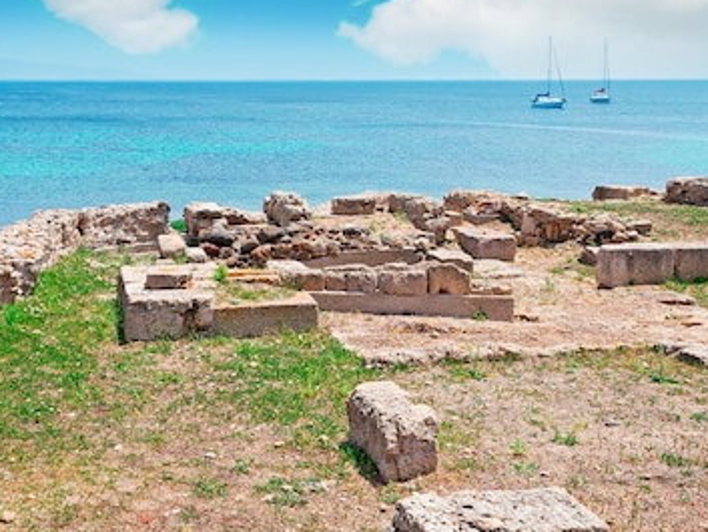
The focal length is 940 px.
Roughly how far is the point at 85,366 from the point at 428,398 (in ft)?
13.0

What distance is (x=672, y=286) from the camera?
17.7 meters

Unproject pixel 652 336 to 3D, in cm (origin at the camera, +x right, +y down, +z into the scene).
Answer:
(410, 95, 1361)

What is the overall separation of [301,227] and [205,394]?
31.8 ft

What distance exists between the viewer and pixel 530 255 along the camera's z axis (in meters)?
20.9

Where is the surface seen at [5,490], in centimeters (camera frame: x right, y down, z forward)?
(-276, 178, 730)

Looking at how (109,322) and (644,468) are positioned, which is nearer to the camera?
(644,468)

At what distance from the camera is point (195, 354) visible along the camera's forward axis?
37.6ft

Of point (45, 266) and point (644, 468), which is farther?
point (45, 266)

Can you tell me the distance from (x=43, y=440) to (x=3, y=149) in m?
72.2

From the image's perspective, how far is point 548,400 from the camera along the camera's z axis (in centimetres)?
1003

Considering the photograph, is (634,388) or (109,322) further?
(109,322)

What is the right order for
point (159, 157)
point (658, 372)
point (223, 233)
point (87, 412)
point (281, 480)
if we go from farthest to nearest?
point (159, 157)
point (223, 233)
point (658, 372)
point (87, 412)
point (281, 480)

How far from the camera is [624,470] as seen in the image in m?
8.07

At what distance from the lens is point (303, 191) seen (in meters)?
52.5

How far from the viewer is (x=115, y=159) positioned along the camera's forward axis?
223 feet

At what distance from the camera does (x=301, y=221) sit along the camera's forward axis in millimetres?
20929

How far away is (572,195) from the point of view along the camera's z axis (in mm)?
51513

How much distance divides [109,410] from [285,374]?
2138 millimetres

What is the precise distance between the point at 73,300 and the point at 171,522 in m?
7.85

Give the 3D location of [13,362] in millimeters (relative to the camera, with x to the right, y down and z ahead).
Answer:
(-3950, 1126, 10631)

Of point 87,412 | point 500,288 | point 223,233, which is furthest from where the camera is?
point 223,233

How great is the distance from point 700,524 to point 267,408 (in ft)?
13.4
